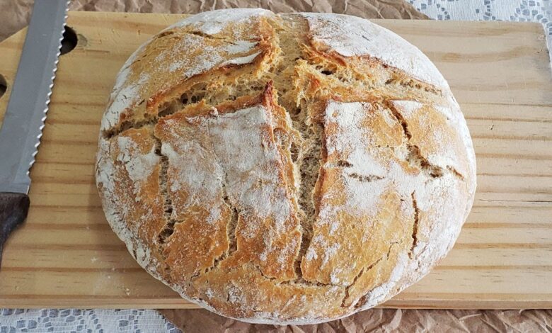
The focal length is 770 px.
Is the spot at (90, 116) or the round artisan loaf at (283, 162) the nearer one?
Options: the round artisan loaf at (283, 162) | the spot at (90, 116)
the round artisan loaf at (283, 162)
Is the spot at (81, 54) or the spot at (424, 210) the nearer one?
Options: the spot at (424, 210) | the spot at (81, 54)
the spot at (424, 210)
Depth reading at the spot at (539, 198)?
Options: 20.0 cm | 33.8 cm | 57.0 cm | 11.8 cm
57.0 cm
I need the actual distance from the spot at (539, 198) to the round artisan loaf at (283, 162), not the on-screen one.
Options: 39.5 cm | 21.6 cm | 72.5 cm
21.6 cm
